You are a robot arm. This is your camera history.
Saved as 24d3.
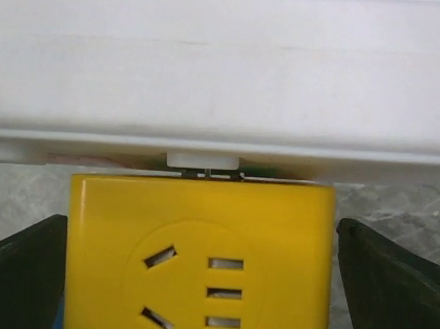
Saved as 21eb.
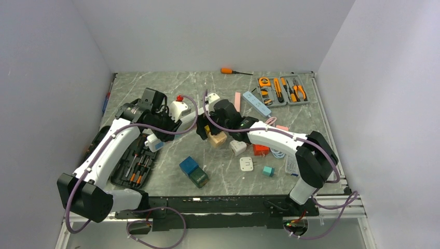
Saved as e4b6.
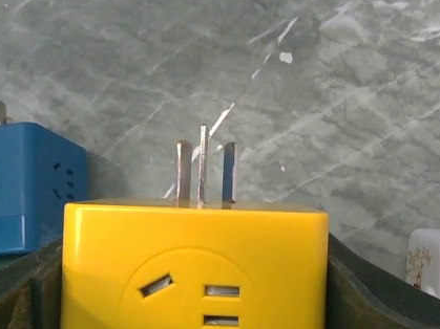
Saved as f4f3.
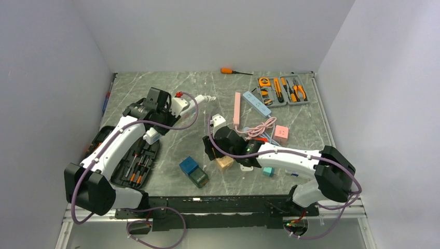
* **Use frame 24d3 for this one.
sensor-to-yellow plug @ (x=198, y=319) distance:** 3.6 inches.
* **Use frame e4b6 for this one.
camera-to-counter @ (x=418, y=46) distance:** 9.5 inches.
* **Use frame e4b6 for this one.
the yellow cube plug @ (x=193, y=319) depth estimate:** 3.8 inches.
